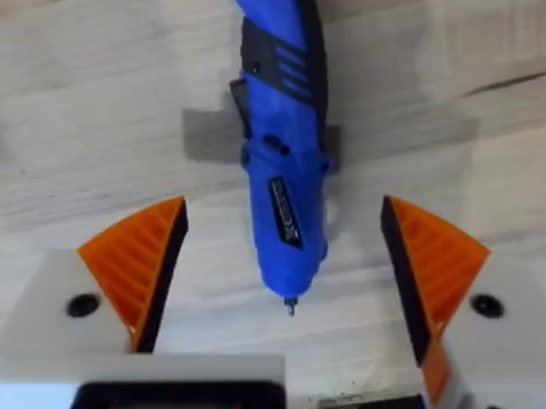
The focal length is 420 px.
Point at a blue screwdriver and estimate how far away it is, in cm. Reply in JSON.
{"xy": [279, 89], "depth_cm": 22.5}
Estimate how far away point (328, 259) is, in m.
0.32
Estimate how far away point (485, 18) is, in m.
0.24
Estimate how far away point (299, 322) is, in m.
0.35
